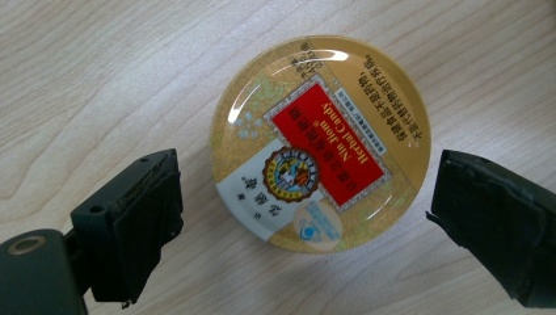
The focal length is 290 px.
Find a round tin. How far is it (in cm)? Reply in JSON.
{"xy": [321, 130], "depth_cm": 8.7}
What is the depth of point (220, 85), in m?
0.107
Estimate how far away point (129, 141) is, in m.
0.111
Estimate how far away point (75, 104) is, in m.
0.108
